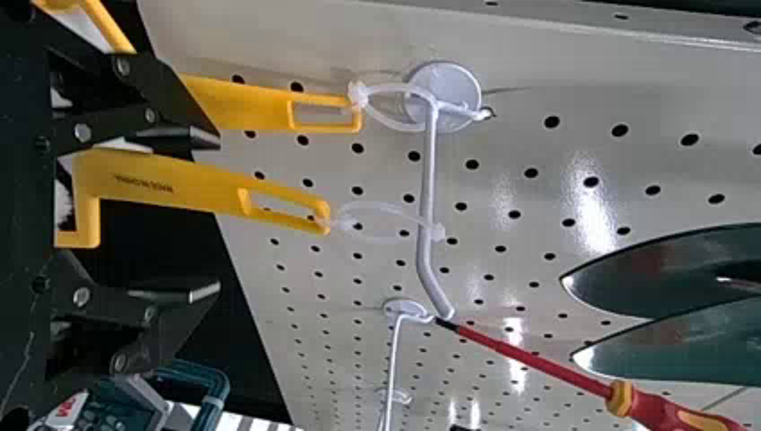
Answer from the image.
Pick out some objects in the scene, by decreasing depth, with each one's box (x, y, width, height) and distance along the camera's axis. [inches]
- white metal hook: [379, 298, 55, 133]; 11.6 in
- yellow plastic tool: [34, 0, 329, 133]; 6.6 in
- white metal hook: [348, 61, 146, 259]; 6.6 in
- white zip tie: [348, 81, 144, 52]; 6.3 in
- yellow plastic tool: [56, 149, 274, 99]; 5.2 in
- dark green blade: [560, 224, 201, 96]; 4.4 in
- dark green blade: [573, 298, 188, 88]; 4.1 in

